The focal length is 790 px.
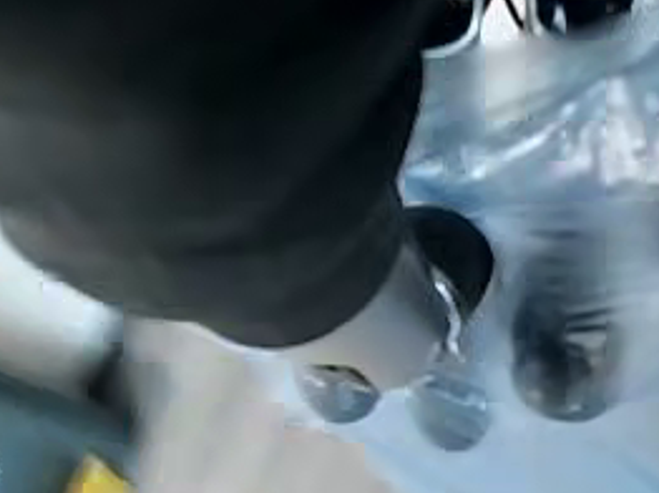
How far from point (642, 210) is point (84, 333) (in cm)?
130.4

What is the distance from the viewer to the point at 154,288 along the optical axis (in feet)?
0.25

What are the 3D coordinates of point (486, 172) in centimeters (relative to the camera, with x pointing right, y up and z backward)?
(2.5, 1.1, -12.4)

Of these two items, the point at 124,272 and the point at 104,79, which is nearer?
the point at 104,79

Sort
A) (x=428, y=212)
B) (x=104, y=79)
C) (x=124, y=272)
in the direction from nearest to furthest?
(x=104, y=79), (x=124, y=272), (x=428, y=212)

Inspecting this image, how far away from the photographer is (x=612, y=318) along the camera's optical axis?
0.12 metres

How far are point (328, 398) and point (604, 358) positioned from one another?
0.145ft

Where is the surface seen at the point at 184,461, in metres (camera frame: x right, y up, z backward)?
(-0.177, -0.264, -0.963)

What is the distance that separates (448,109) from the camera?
12.2 centimetres

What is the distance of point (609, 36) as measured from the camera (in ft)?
0.36

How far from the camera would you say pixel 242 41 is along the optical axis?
5.4 cm

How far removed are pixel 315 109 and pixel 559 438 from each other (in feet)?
0.41

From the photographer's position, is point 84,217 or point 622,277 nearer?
point 84,217

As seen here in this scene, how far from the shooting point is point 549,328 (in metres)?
0.12

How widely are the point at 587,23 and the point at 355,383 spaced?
2.31 inches

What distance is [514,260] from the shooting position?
126 mm

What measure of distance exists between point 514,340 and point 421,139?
0.04 metres

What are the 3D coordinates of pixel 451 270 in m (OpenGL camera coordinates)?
(0.018, -0.003, -0.113)

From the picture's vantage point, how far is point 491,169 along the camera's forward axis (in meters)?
0.12

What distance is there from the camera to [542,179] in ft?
0.40

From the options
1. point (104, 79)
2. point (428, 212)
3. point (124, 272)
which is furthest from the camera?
point (428, 212)

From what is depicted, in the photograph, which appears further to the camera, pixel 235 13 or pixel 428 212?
pixel 428 212
